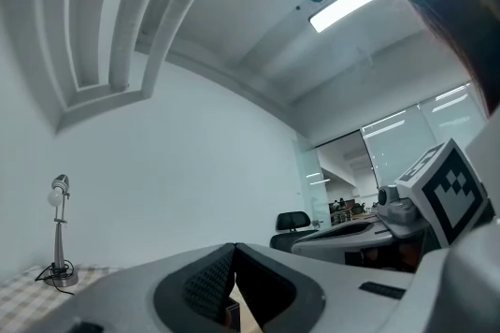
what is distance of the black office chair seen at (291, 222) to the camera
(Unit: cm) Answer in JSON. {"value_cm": 135.3}
